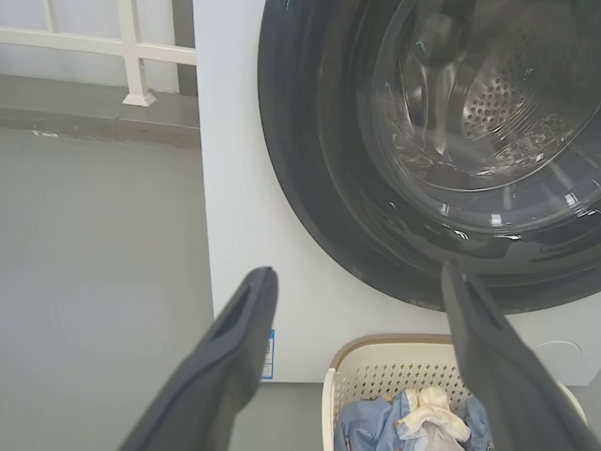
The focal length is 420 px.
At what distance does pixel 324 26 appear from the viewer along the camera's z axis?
312mm

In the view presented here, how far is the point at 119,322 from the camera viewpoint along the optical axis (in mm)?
714

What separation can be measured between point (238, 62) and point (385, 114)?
0.460 ft

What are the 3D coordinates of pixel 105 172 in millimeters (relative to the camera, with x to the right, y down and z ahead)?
(-456, -128, 1072)

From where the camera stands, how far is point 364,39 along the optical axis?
0.330m

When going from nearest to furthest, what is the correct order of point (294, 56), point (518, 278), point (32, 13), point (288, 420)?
point (294, 56) < point (518, 278) < point (288, 420) < point (32, 13)

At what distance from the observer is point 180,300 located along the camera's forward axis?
2.474 feet

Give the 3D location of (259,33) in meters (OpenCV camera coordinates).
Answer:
(-0.033, -0.155, 0.338)

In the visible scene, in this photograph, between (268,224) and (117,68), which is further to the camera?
(117,68)

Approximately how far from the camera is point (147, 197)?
3.243ft

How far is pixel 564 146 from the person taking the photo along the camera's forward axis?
0.413m

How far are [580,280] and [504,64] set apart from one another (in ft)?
0.816

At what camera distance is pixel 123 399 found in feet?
1.990

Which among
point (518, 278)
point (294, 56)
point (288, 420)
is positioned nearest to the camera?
point (294, 56)

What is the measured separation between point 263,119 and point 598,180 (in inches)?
14.04

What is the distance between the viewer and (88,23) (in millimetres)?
1111

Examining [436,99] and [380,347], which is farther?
[380,347]

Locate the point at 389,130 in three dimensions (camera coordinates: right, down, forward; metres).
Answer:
(0.087, -0.094, 0.403)

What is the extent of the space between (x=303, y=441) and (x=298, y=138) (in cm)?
40.8

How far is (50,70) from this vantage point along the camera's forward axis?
125.3 cm

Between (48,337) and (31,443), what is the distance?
0.544 ft

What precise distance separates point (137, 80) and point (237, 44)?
0.927 meters

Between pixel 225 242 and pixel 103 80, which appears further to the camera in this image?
pixel 103 80
